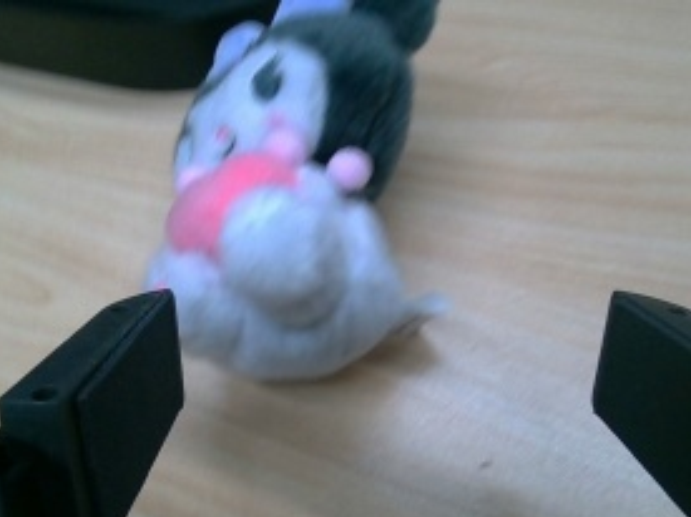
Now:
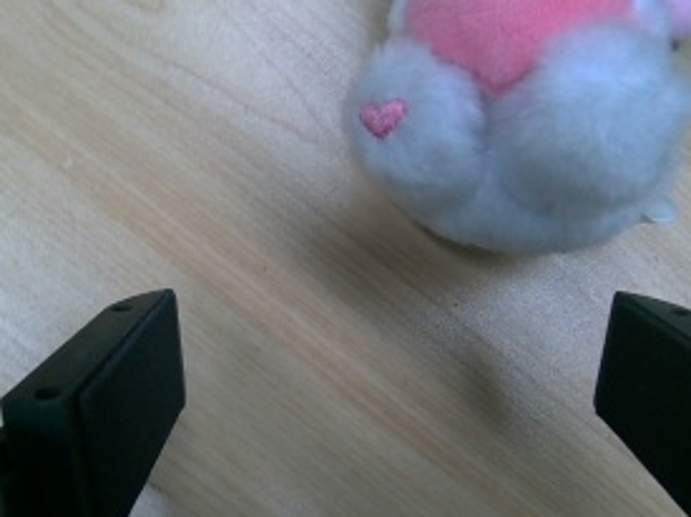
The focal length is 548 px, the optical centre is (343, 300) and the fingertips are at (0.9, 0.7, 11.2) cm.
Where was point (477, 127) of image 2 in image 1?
[218, 283]
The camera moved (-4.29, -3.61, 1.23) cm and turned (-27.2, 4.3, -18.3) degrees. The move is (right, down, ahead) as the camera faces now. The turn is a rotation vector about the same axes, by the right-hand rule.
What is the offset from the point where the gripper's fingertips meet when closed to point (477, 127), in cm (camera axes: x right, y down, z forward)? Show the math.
Match in image 1: (218, 283)
Lens distortion: small
Corrected for the turn = (218, 283) rotated by (27.2, -4.3, 18.3) degrees = (210, -59)
Shift in x = 210 - 477 = -267 px
Pixels from centre = 210 - 343 = -133 px
Depth = (focal length * move right - pixels from centre * move ahead) / shift = (548 * (-4.29) - (-133) * 1.23) / (-267) = (-2350.92 - (-163.59)) / (-267) = -2187.33 / (-267) = 8.2 cm
Right of the camera = (x - centre x) * depth / focal length = (477 - 343) * 8.2 / 548 = 2.0 cm
Down from the camera = (y - centre y) * depth / focal length = (127 - 300) * 8.2 / 548 = -2.6 cm
Offset = (right, down, depth) - fingertips = (2.0, -2.6, 8.2) - (0.9, 0.7, 11.2) = (1.1, -3.3, -3.0) cm
Is that point where the fingertips would close? no
